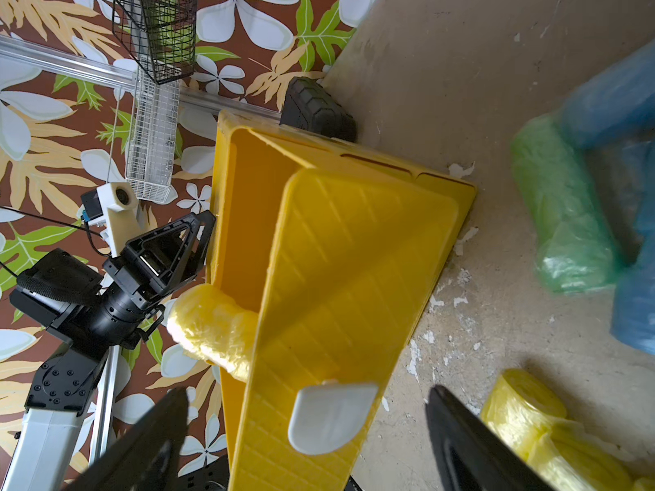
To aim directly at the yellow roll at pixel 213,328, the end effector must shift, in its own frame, down.
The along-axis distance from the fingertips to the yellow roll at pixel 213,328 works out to 7.3cm.
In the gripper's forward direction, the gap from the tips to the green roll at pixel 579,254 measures 7.9cm.
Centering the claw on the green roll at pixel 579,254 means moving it 15.8cm to the right and 1.1cm up.
